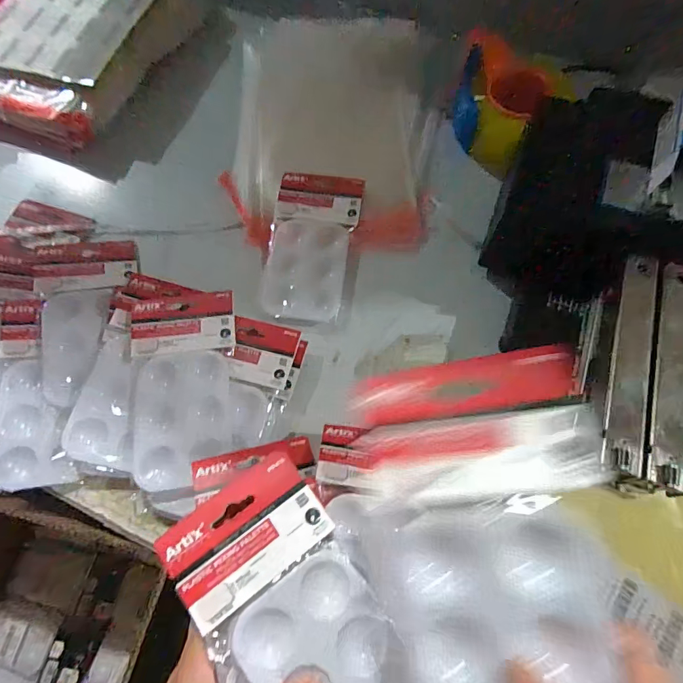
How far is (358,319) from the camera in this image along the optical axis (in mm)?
439

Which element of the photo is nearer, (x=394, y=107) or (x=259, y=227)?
(x=259, y=227)

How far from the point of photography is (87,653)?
0.68 meters

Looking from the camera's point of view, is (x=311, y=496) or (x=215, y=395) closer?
(x=311, y=496)

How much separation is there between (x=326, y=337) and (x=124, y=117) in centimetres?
39.8

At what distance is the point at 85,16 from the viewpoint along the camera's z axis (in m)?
0.53

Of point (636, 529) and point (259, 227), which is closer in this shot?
point (636, 529)

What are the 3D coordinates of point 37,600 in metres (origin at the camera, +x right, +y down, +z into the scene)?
(-0.511, 0.435, 0.679)

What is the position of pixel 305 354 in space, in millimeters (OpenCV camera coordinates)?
(-37, 14, 415)

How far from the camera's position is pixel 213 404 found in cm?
38.1

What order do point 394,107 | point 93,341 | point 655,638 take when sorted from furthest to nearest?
point 394,107 > point 93,341 > point 655,638

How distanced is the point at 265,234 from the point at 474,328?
0.26 m

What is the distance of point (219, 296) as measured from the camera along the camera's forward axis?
1.378 ft

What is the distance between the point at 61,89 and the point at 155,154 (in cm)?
12.5

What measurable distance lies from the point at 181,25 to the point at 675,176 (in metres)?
0.60

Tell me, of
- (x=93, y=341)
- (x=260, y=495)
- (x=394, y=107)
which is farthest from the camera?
(x=394, y=107)

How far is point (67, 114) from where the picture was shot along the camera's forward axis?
494mm

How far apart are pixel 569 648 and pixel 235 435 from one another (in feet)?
0.94

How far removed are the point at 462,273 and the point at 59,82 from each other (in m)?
0.55

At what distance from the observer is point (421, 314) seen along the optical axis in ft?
1.45

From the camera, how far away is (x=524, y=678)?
0.18 metres

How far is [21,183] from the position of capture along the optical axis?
546 millimetres

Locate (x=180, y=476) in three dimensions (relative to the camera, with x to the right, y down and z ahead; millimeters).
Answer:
(-141, 119, 355)
